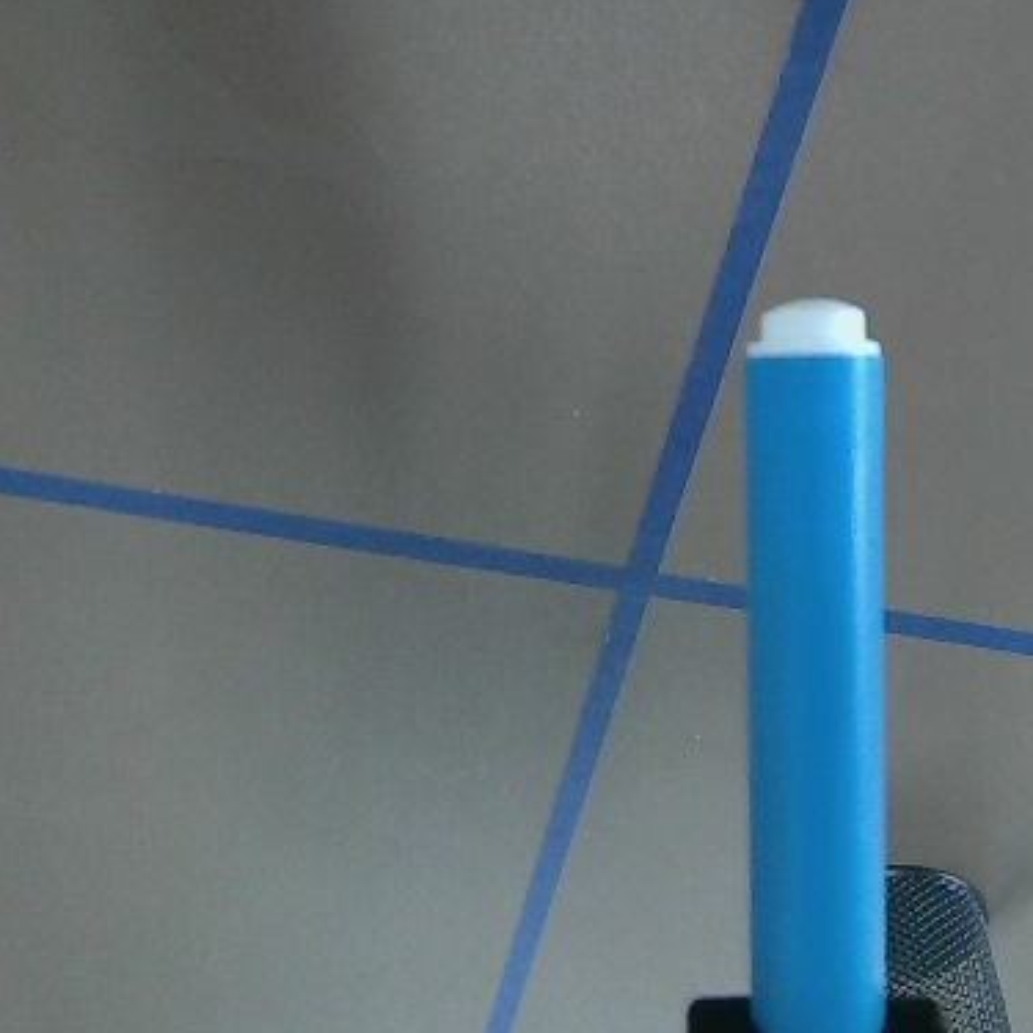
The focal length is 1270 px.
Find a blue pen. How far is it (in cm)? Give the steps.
Pixel: (816, 376)
Opposite edges: (751, 672), (884, 671)
Size in the image = √((884 − 751)² + (672 − 671)²) = 133 px
Actual size ≈ 1.3 cm
Depth = focal length × actual size / size in the image = 1270 × 1.3 / 133 = 12.4 cm
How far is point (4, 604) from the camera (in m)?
0.386
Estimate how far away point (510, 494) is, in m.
0.369
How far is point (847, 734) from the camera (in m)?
0.121
